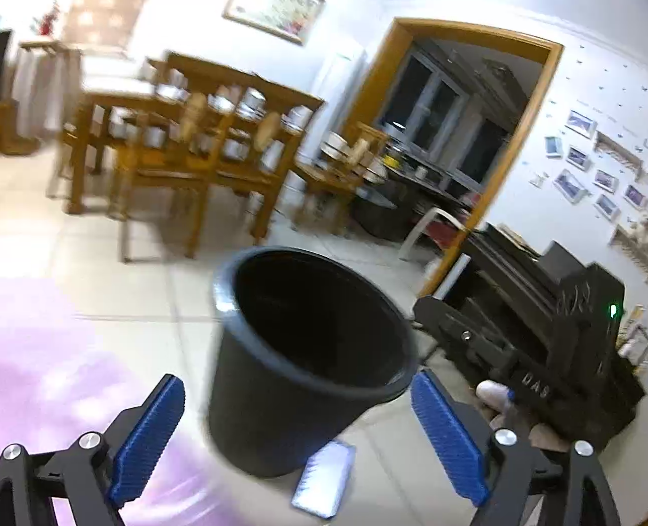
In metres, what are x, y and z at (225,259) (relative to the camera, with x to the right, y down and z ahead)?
(-0.554, -0.023, 1.695)

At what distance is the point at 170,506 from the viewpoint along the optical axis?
11.9 cm

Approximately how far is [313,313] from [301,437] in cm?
21.6

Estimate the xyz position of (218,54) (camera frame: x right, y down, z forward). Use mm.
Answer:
(-1013, -2184, 2542)

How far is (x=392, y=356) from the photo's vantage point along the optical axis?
0.411 metres

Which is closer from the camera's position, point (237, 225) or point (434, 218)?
point (237, 225)

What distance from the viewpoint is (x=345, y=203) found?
2.707 metres

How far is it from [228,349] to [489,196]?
6.665 ft

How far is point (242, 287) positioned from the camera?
1.230ft

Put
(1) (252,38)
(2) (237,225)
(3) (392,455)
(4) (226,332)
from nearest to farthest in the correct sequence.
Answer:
(4) (226,332) < (3) (392,455) < (2) (237,225) < (1) (252,38)

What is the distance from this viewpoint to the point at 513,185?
1715 mm

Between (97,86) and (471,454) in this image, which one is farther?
(97,86)

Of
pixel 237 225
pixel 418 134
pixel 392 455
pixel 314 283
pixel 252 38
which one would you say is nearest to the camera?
pixel 314 283

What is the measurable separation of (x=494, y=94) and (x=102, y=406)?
4666 mm

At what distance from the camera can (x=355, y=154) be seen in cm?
259.8

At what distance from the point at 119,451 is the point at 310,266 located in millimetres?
421

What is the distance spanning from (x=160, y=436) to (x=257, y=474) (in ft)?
1.413

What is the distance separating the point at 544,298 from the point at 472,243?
1.613 ft

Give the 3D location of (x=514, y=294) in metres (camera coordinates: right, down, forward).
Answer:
(0.899, 0.125, 1.259)

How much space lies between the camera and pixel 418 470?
3.356 feet

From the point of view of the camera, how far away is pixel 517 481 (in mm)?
50

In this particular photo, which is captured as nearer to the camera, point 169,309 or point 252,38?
point 169,309

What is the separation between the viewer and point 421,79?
3.713 m
